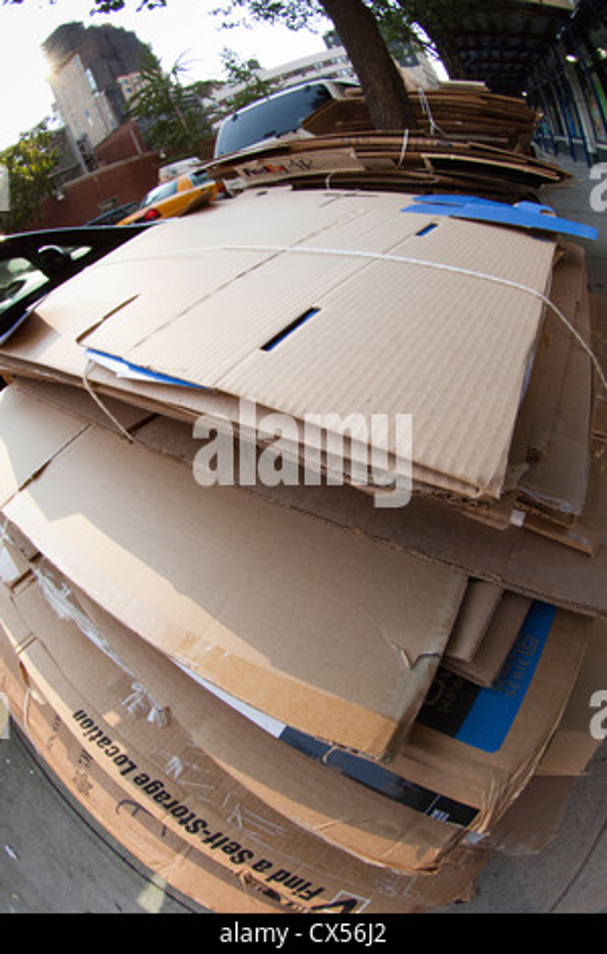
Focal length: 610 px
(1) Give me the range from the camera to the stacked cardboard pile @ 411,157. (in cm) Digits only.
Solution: 199.2
